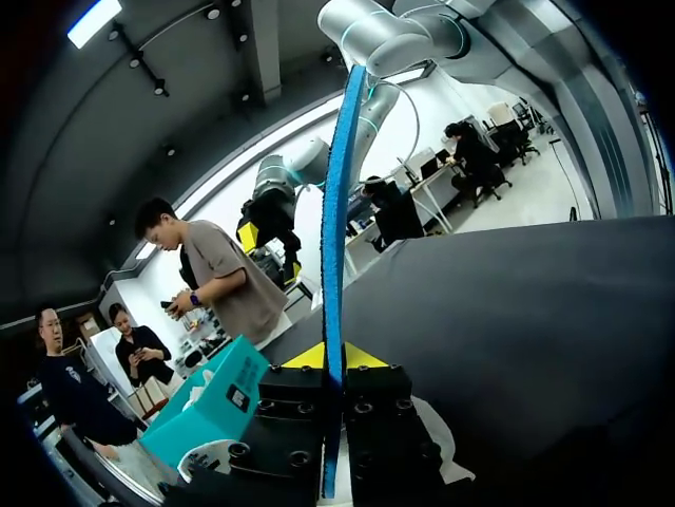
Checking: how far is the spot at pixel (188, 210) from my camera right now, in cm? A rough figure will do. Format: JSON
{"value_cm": 261}

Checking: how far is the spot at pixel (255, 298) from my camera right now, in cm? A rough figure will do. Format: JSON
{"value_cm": 92}

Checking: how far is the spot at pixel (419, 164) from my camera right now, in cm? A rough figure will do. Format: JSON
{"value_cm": 331}

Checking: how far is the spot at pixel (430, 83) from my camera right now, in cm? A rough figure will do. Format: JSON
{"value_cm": 334}

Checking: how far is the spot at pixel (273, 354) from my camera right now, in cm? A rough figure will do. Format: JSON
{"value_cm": 72}

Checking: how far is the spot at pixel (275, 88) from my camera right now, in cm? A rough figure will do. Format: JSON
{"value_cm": 232}

